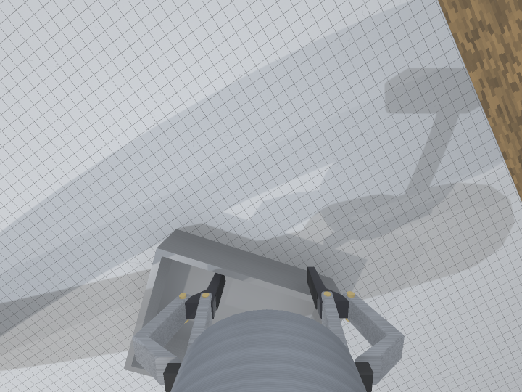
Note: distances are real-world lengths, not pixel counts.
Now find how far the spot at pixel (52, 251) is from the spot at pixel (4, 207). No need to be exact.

2 inches

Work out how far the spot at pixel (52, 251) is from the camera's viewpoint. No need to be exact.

8 inches

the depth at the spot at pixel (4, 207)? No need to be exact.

8 inches

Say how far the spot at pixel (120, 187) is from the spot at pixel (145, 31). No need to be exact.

5 inches

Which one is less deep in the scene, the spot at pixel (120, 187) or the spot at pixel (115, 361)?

The spot at pixel (120, 187)

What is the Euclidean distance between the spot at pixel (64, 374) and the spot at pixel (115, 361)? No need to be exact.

2 inches

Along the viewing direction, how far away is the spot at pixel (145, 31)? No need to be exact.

7 inches

